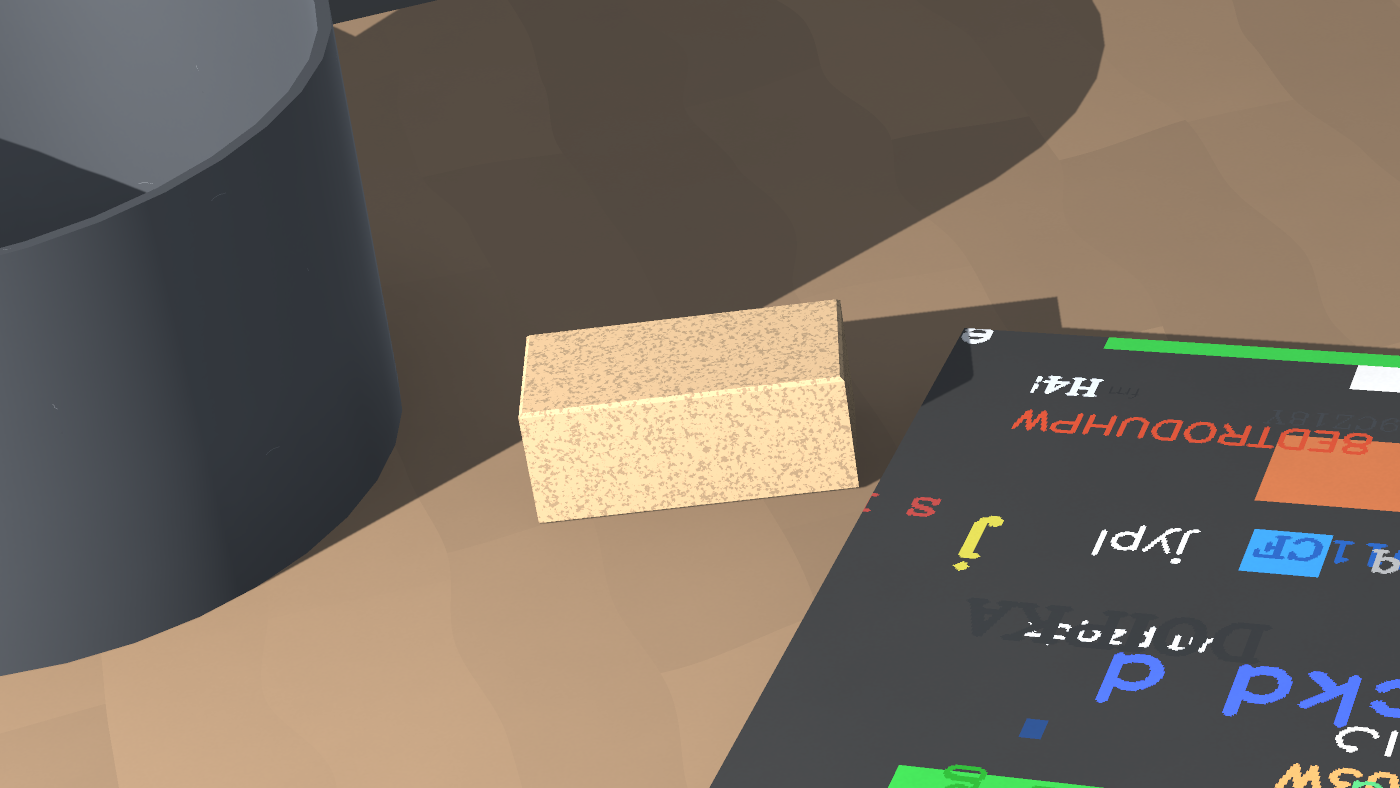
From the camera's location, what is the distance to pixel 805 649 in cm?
67.2

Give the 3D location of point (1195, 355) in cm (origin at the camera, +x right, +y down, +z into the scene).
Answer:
(10.4, -0.8, 74.3)

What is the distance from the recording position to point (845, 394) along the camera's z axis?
0.726m

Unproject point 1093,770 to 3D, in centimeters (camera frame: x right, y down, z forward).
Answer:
(7.0, 6.7, 62.8)

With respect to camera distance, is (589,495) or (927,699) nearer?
(927,699)

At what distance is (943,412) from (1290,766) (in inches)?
5.58

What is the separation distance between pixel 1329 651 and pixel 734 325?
0.525 ft

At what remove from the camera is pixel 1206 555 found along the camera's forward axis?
680 mm

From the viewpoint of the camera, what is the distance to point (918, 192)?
846 mm

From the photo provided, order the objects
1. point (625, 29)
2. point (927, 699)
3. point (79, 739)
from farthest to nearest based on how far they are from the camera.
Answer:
point (625, 29)
point (79, 739)
point (927, 699)

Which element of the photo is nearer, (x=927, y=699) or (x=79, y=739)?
(x=927, y=699)

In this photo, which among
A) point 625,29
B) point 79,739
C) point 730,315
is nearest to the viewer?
point 79,739

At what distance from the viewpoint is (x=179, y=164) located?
83.9cm

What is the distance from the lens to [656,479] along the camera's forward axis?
2.420 ft

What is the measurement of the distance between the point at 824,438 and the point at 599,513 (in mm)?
51

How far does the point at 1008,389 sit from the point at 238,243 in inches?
6.43

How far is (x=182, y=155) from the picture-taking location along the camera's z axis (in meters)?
0.838

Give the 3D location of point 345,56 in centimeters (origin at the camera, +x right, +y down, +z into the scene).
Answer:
(-9.6, -9.1, 95.7)

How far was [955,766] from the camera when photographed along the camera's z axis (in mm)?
635

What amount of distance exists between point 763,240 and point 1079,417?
0.132m

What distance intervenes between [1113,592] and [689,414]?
0.104 meters

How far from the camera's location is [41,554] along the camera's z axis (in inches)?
27.98

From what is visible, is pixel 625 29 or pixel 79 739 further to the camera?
pixel 625 29
